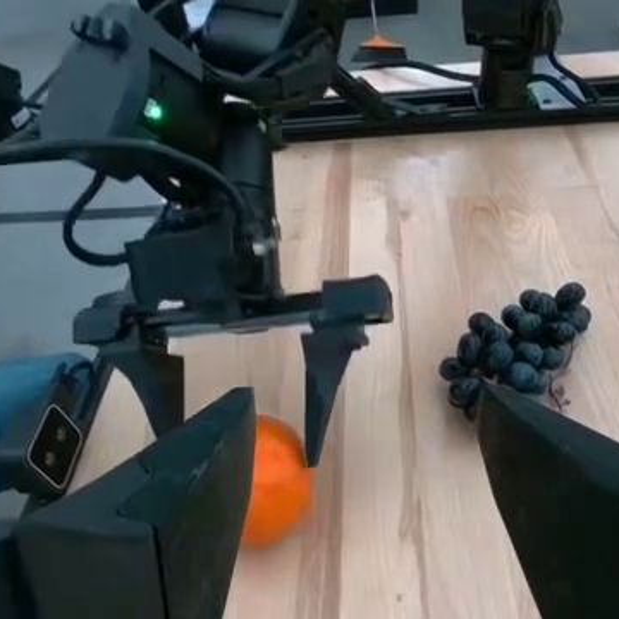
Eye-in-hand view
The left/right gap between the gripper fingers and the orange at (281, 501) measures 3 cm left.
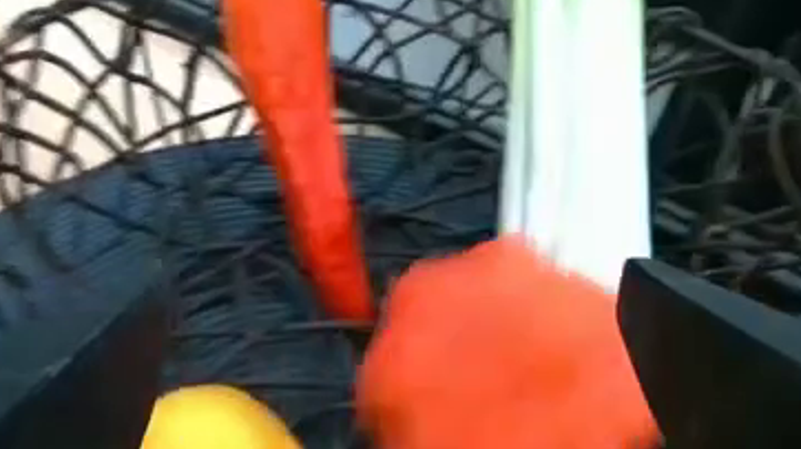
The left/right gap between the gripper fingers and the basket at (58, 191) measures 13 cm left.
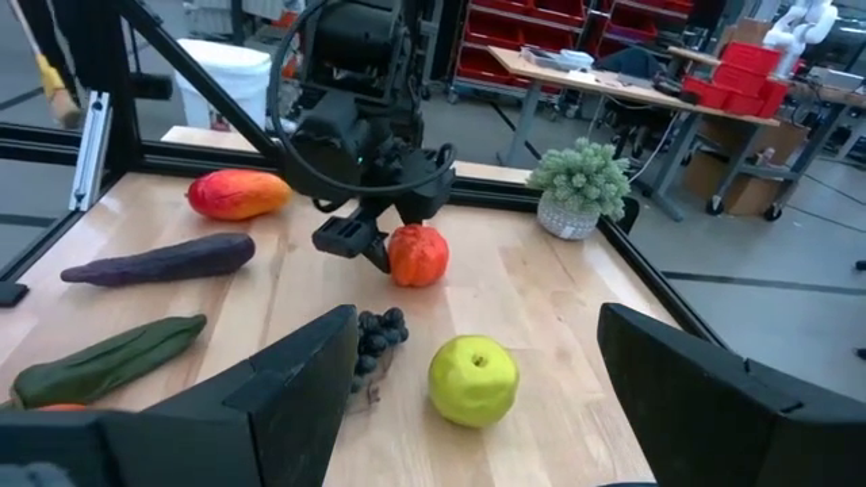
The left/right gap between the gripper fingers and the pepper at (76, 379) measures 27 cm left.
